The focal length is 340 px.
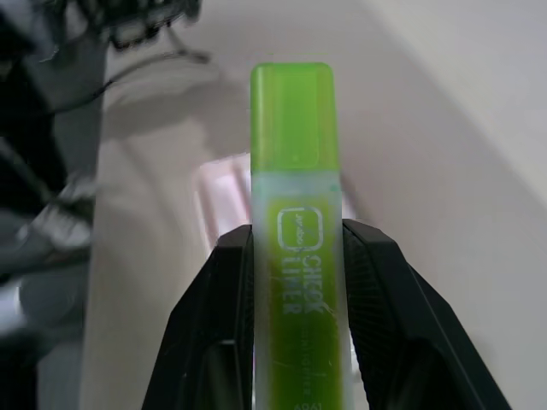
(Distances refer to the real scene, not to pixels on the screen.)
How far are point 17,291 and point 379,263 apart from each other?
43.3cm

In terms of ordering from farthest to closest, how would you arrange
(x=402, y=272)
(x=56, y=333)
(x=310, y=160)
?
(x=56, y=333) > (x=310, y=160) > (x=402, y=272)

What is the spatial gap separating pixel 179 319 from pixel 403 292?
0.043 m

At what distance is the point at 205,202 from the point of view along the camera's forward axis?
31.5 cm

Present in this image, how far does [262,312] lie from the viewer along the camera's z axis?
0.085 meters

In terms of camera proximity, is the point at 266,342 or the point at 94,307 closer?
the point at 266,342

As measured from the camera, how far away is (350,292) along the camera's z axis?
0.272 feet

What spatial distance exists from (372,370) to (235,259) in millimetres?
36

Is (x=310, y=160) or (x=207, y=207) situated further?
(x=207, y=207)

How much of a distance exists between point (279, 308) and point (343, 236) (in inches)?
0.99

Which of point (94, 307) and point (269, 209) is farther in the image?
point (94, 307)

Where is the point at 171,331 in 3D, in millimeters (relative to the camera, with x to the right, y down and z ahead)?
(-18, 24, 62)

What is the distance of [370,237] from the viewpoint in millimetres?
80

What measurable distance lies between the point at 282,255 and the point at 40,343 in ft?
1.353

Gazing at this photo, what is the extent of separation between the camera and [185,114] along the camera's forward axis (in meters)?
0.380

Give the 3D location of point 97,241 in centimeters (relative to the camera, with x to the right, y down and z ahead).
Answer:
(-15.4, 3.4, 30.1)

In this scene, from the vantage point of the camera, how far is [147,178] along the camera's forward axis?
1.098 ft

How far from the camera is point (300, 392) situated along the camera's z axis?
0.081 metres

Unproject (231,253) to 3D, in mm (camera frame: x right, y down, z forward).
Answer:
(-9, 11, 77)

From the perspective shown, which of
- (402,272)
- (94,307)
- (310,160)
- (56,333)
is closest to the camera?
(402,272)

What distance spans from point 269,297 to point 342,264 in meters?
0.020

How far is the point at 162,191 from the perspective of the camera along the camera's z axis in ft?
1.065

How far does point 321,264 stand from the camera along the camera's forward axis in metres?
0.085
